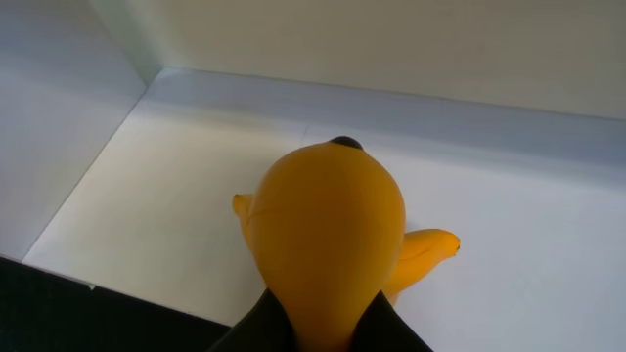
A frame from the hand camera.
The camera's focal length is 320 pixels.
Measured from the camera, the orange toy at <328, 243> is 71mm away.
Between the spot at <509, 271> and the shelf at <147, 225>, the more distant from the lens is the shelf at <147, 225>.
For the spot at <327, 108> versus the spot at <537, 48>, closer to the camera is the spot at <537, 48>.
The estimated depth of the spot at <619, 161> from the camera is 204mm.
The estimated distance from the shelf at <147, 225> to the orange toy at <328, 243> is 184mm.
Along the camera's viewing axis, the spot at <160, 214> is 219mm out.
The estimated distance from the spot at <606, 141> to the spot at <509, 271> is 125mm.
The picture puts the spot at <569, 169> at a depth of 205mm.
